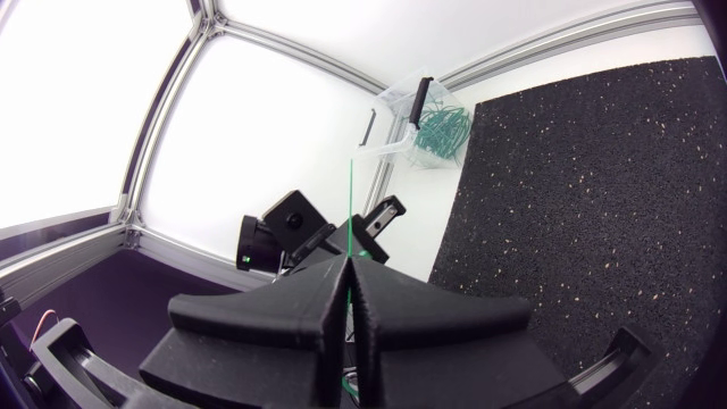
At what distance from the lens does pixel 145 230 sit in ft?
1.938

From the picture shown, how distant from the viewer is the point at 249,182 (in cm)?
74.3

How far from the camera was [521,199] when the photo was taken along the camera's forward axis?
0.360 meters

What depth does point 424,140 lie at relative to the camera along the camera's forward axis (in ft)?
2.024

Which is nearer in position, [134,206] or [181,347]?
[181,347]

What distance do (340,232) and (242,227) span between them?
131 mm

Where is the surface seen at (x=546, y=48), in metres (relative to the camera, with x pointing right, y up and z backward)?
(0.384, 0.284, -0.342)

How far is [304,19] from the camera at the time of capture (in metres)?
0.600

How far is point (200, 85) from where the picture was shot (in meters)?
0.666

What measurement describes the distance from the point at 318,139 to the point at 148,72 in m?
0.580

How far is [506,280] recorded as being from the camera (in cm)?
33.8

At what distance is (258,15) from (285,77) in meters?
0.234

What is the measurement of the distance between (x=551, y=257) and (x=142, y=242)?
3.194 ft

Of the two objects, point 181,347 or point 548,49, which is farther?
point 548,49

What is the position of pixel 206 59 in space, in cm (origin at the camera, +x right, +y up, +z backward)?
(-47.8, 43.1, -66.4)

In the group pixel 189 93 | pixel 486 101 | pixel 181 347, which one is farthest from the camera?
pixel 189 93

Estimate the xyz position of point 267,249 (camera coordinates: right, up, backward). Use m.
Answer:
(-0.095, -0.064, -0.271)

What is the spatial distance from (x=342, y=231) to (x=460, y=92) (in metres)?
0.604

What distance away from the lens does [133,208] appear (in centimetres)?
56.8

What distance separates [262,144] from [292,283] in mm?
753

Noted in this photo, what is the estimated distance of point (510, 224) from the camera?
0.368 metres

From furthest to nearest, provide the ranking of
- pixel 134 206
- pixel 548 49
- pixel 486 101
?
pixel 134 206
pixel 486 101
pixel 548 49

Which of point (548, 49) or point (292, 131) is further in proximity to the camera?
point (292, 131)
